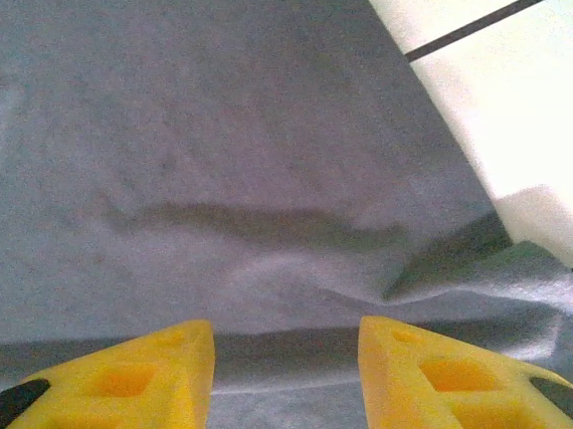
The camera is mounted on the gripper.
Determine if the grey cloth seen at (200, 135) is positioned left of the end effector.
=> yes
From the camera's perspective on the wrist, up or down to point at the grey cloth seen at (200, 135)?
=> Head up to aim at the grey cloth seen at (200, 135).
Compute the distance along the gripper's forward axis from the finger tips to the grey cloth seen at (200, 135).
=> 11.3 centimetres in the pointing direction.
